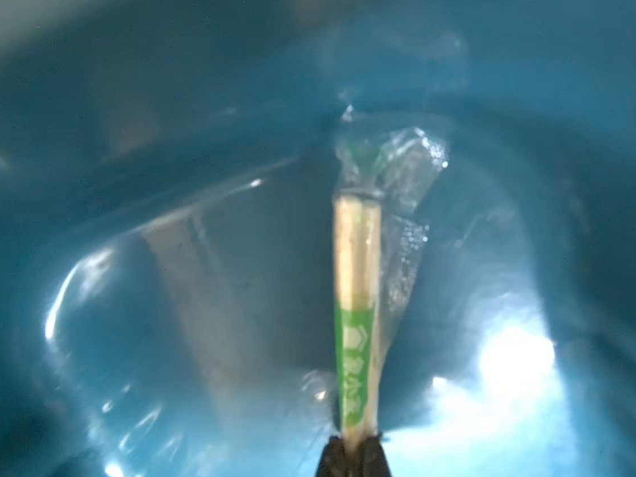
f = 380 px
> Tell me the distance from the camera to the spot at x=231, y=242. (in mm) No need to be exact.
about 93 mm
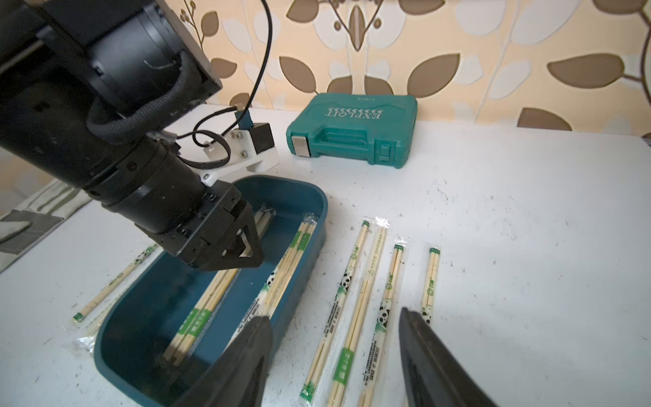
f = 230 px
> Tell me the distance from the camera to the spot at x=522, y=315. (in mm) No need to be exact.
about 238 mm
